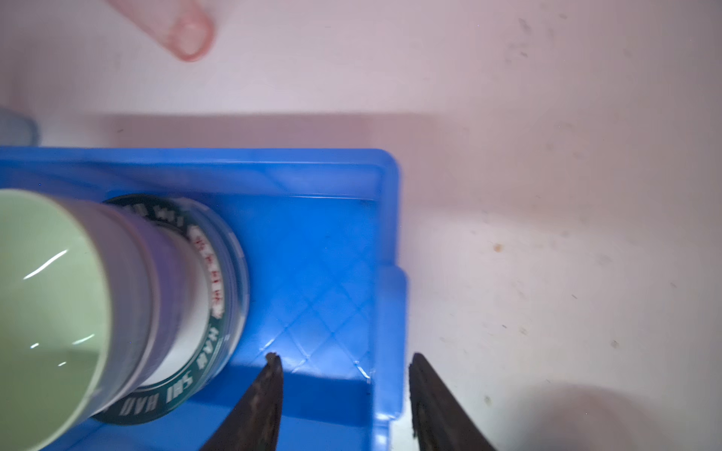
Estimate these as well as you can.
Tell me the distance from the camera to the spot at (x=598, y=326).
23.3cm
Tell me the distance from the camera to the spot at (x=321, y=369).
25.8cm
Tell me the distance from the camera to the spot at (x=114, y=113).
32.6cm
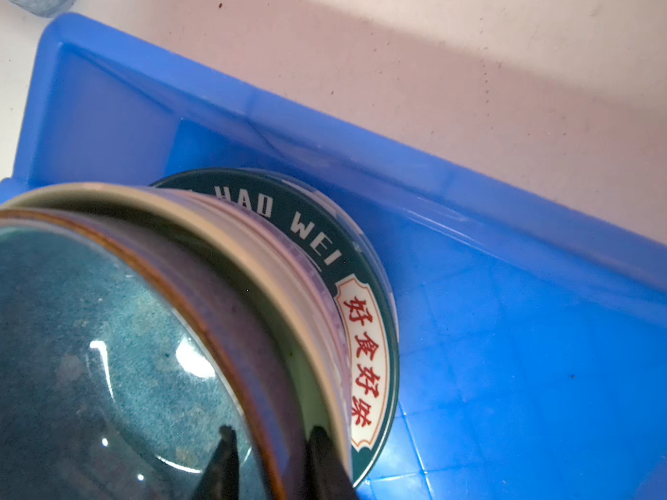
Tell me the distance from the camera to the spot at (x=632, y=434).
20.3cm
Tell me the distance from the camera to the spot at (x=517, y=381).
20.7cm
Tell me the distance from the camera to the spot at (x=662, y=357).
19.9cm
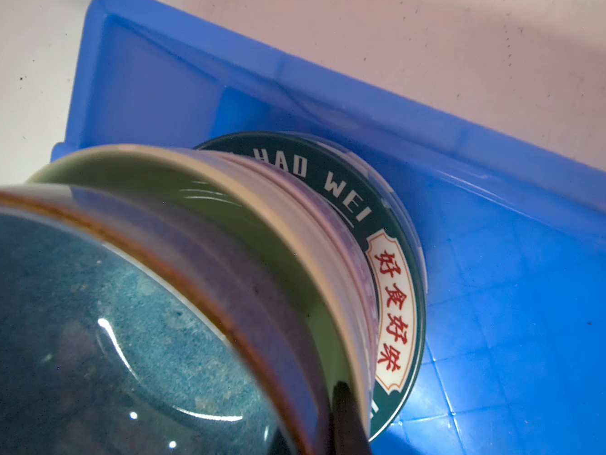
Tell me the distance from the camera to the spot at (x=399, y=438).
21.8cm
Tell me the distance from the camera to the spot at (x=97, y=59).
15.7cm
Tell me the distance from the camera to the spot at (x=399, y=312).
16.9cm
